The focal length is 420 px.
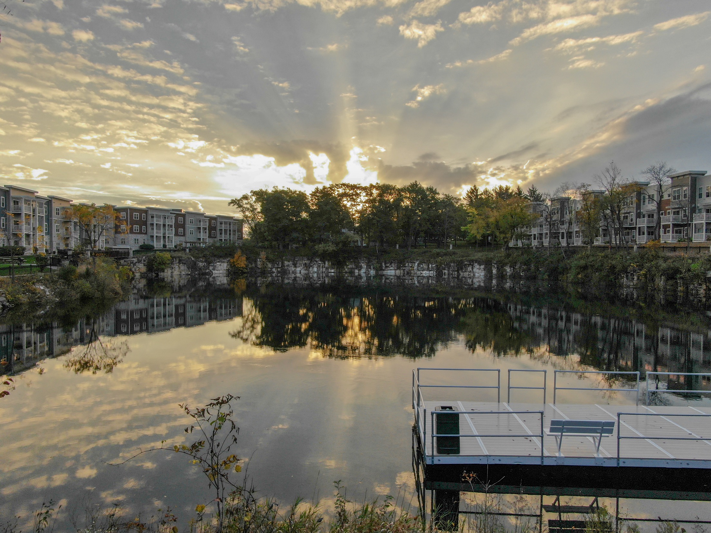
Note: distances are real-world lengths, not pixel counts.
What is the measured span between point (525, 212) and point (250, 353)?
68.1 m

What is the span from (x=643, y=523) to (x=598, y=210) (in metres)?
64.5

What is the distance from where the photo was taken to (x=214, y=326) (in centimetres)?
2956

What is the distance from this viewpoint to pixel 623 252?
5838 cm

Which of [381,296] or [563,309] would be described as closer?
[563,309]

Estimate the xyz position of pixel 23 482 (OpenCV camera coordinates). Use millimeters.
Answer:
(-7192, 4691, 9031)

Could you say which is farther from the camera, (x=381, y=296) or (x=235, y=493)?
(x=381, y=296)

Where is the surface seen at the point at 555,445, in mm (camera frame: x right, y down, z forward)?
(4514, 4043, 9375)

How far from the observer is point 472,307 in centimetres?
3928

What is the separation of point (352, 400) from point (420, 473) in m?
5.04

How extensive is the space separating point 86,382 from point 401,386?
39.9 ft

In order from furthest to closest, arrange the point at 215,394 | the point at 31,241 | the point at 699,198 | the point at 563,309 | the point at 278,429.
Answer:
the point at 31,241 > the point at 699,198 > the point at 563,309 > the point at 215,394 > the point at 278,429

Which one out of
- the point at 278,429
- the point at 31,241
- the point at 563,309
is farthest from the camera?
the point at 31,241

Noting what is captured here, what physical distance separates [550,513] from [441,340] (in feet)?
53.3

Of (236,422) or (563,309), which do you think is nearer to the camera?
(236,422)

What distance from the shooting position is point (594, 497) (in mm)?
8719

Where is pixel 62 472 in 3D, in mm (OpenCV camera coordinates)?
(-6663, 4695, 9461)

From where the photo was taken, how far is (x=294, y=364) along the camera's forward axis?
63.0 feet

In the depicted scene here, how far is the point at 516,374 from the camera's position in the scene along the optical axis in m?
18.2

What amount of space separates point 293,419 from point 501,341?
15.9 meters

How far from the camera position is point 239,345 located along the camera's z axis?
76.5 feet

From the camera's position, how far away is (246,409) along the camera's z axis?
13.5 metres

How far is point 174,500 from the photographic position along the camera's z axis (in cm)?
844
